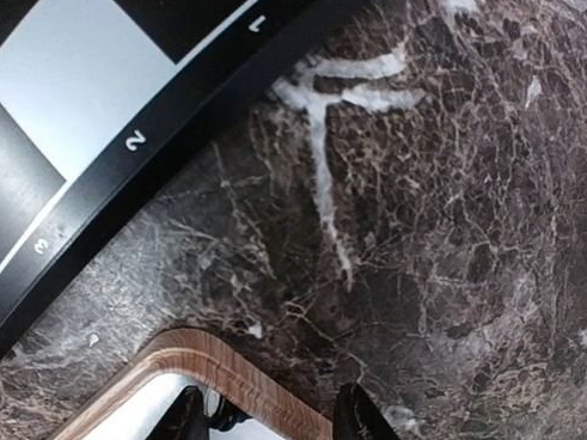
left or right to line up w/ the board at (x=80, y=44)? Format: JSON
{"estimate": "left"}
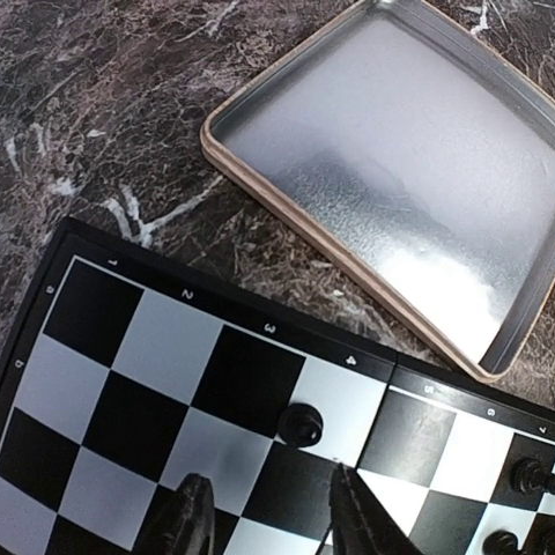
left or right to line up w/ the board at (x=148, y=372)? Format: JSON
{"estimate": "left"}
